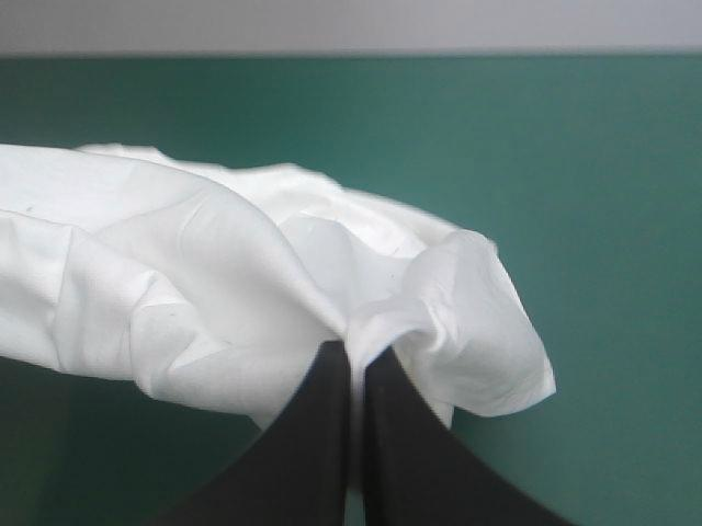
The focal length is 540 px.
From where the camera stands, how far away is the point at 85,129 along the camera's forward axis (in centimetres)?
49.0

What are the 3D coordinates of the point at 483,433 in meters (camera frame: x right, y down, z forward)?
(0.087, 0.128, 0.354)

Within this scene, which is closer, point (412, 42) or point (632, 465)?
point (632, 465)

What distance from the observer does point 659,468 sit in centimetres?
33.3

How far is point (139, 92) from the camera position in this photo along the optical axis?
50.0 cm

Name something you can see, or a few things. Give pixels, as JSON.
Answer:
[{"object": "T-shirt", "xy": [188, 285]}]

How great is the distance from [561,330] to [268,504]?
0.345 m

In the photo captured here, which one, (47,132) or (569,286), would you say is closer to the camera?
(569,286)

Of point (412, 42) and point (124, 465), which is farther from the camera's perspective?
point (412, 42)

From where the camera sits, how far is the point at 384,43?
0.502 meters

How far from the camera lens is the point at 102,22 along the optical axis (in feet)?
1.754

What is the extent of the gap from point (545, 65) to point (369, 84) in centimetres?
14.7

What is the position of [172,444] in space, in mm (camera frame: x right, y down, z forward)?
(-123, 144, 380)

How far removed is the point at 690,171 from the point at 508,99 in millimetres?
143

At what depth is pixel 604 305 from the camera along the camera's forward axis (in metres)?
0.372

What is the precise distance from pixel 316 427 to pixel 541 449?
0.310m

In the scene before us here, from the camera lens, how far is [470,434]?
35.5 centimetres

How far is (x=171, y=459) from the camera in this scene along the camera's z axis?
1.235 feet
